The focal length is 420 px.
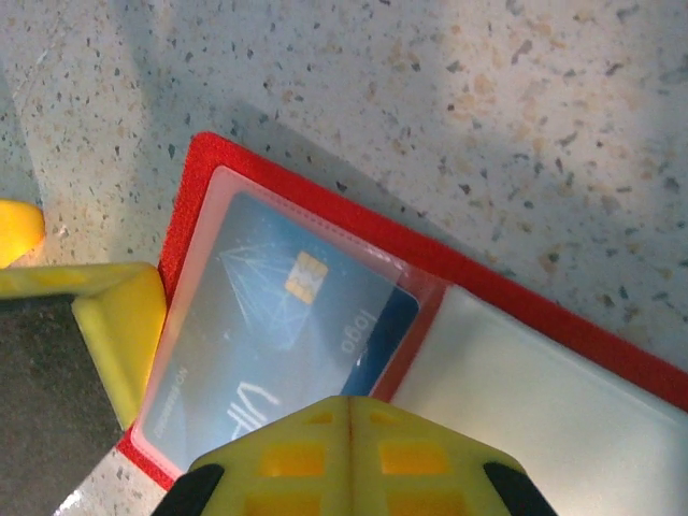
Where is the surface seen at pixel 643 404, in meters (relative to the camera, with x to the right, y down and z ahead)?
(0.055, 0.026, 0.077)

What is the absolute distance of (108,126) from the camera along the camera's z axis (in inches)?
5.86

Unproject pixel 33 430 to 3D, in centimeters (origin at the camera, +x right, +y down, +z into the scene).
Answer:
(-5.9, 3.2, 7.8)

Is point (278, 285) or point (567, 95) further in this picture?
point (278, 285)

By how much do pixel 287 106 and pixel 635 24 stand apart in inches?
3.06

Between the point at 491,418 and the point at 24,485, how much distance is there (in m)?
0.092

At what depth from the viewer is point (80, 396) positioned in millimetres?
85

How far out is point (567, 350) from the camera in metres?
0.081

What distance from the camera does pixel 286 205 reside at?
0.107 m

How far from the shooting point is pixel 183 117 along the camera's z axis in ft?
0.430

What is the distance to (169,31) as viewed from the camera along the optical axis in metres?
0.131

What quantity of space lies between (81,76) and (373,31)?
4.66 inches

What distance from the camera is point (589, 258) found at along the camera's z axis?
3.25 inches

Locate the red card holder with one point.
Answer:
(603,344)

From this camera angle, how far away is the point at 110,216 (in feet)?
0.499

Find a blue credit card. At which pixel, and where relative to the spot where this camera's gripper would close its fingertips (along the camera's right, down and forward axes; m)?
(269,324), offset (-0.021, -0.018, 0.018)

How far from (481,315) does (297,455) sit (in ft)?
0.148

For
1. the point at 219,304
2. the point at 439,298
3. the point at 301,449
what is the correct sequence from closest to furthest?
the point at 301,449 < the point at 439,298 < the point at 219,304

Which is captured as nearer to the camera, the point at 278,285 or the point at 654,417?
the point at 654,417
